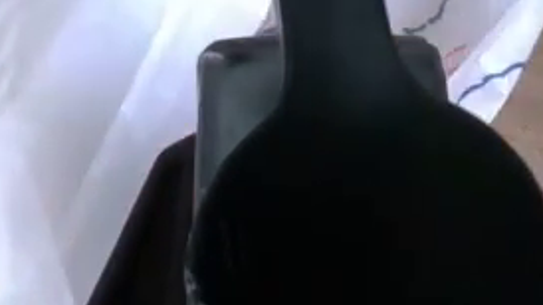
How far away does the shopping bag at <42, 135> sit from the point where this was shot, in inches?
12.9 in.
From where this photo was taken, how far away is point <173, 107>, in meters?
0.317 m.
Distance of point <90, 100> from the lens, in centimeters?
32.8 cm.
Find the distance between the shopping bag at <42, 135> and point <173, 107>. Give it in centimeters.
7.1 cm.
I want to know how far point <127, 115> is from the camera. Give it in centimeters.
32.3 cm.
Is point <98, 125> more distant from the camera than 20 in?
No.
